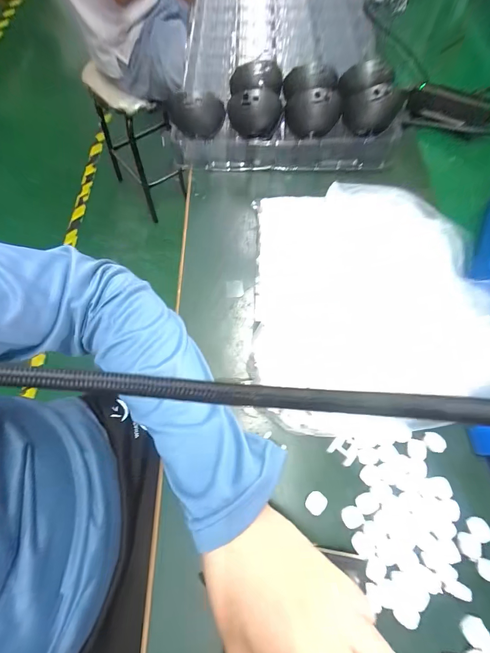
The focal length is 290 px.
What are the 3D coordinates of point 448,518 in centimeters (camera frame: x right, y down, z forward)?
(17.3, 16.3, 24.3)

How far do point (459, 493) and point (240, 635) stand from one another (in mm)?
211

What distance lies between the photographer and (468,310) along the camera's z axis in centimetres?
26.8

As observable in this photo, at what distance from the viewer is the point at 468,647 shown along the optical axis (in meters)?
0.214

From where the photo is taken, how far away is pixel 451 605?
0.224 meters

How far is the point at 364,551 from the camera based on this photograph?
9.19 inches

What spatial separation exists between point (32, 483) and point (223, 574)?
0.212 meters

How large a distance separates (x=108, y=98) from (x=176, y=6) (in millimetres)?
441

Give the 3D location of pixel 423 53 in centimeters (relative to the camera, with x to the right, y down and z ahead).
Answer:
(57.2, -87.6, 91.8)

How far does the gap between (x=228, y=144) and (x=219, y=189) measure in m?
0.062

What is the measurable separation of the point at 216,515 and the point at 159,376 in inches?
4.33

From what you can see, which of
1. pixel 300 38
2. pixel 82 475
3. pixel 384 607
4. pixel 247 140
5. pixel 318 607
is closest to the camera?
pixel 318 607

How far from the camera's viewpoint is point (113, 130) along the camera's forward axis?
116.0 centimetres

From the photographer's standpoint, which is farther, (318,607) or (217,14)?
(217,14)

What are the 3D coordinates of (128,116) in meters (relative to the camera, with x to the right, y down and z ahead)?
(-0.416, -0.748, 1.019)

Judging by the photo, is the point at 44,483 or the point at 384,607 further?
the point at 44,483

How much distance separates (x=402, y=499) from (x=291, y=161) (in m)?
0.419

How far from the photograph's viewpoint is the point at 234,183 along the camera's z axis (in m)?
0.425

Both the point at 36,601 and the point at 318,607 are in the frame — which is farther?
the point at 36,601

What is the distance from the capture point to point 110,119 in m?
1.106

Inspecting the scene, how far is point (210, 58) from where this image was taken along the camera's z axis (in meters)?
0.508

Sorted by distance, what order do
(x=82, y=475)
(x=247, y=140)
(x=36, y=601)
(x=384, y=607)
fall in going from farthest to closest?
(x=247, y=140) > (x=82, y=475) > (x=36, y=601) > (x=384, y=607)

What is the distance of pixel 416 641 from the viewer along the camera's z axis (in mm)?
215
